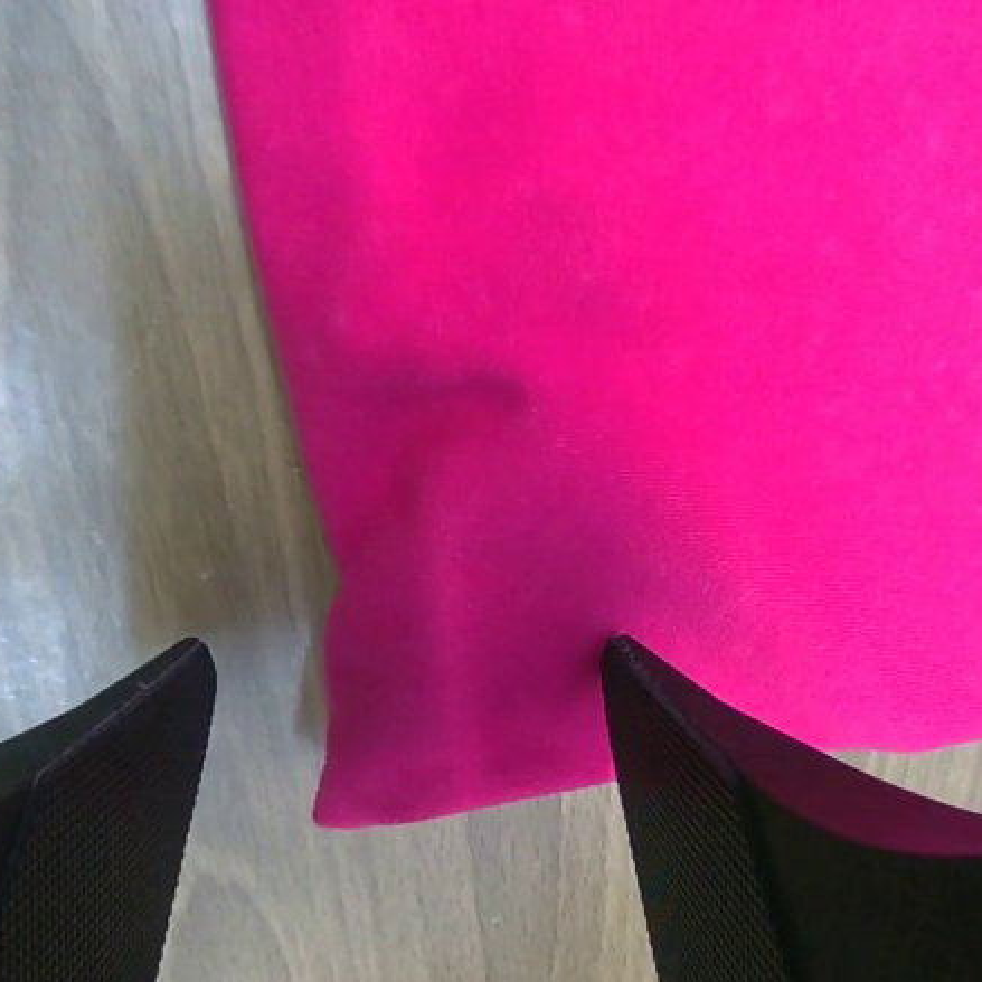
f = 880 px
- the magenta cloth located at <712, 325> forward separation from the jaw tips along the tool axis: 4 centimeters
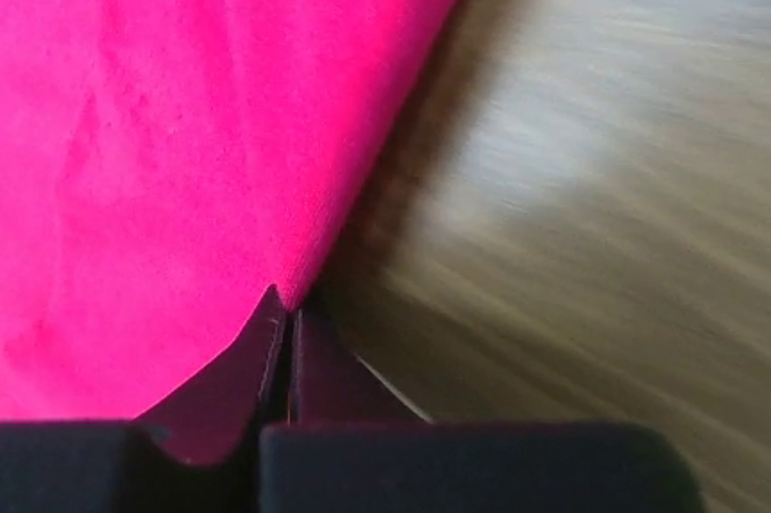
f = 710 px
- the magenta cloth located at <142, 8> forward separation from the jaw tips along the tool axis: 5 centimeters
